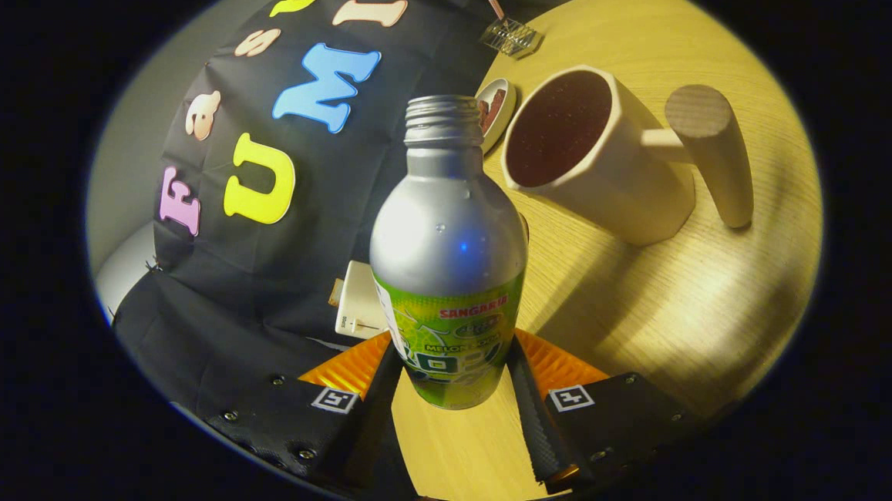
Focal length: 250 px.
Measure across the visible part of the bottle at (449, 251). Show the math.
Real size ≈ 5.6 cm
Edge pixels: (372, 237), (525, 265)
Size in the image = √((525 - 372)² + (265 - 237)²) = 156 px
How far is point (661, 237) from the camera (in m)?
0.138
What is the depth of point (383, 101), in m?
0.688
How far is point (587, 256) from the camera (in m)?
0.206
